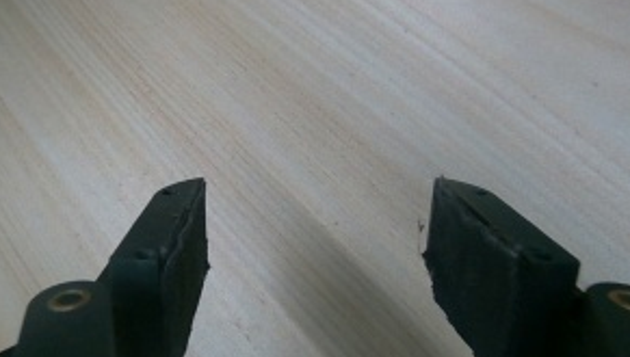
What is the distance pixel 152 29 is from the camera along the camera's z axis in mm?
169

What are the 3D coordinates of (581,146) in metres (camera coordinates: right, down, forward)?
(0.072, -0.009, 0.134)

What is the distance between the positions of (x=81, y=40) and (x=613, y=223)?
18.5 centimetres

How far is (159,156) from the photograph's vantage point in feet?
0.506

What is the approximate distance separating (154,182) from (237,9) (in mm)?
68

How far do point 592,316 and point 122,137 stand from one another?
5.64 inches

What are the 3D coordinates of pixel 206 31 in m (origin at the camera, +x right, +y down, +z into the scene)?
(-0.039, -0.052, 0.165)

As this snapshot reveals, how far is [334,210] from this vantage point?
14.0 cm

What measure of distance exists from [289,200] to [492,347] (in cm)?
7.8

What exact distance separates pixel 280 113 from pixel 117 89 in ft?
0.204

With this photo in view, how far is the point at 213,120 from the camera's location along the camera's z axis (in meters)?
0.155

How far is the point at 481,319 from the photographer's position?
8.0 cm

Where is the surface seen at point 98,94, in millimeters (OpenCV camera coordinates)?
(-79, -31, 166)

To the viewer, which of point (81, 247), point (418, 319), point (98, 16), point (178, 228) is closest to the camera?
point (178, 228)

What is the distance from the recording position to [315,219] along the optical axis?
0.459 feet

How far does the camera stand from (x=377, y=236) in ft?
0.446

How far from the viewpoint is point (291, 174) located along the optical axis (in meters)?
0.145

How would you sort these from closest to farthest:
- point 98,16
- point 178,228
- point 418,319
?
1. point 178,228
2. point 418,319
3. point 98,16

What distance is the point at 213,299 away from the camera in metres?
0.138

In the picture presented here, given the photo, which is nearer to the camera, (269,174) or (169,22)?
(269,174)

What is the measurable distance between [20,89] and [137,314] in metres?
0.147

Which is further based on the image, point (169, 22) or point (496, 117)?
point (169, 22)

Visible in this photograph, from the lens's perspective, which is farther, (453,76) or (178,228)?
(453,76)
